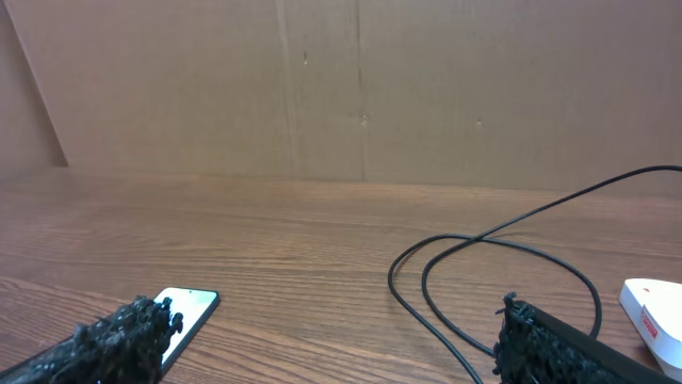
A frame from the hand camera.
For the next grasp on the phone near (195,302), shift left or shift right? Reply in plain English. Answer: From the hand's current position, the phone near (195,302) is to the left.
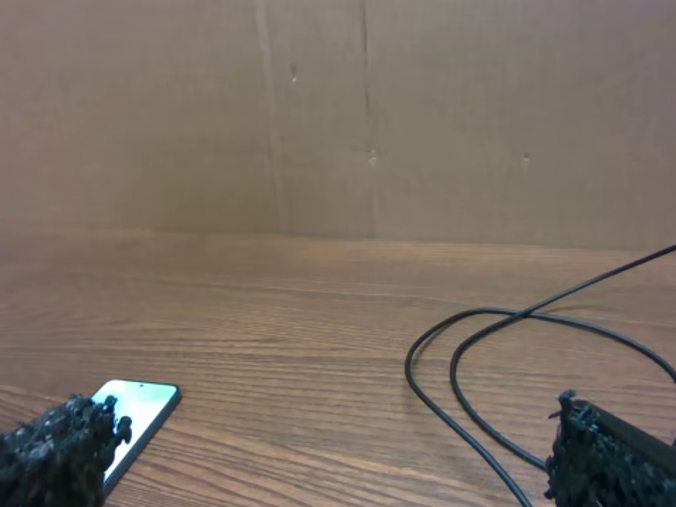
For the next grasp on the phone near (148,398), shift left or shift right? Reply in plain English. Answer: From the hand's current position, the phone near (148,398) is to the left.
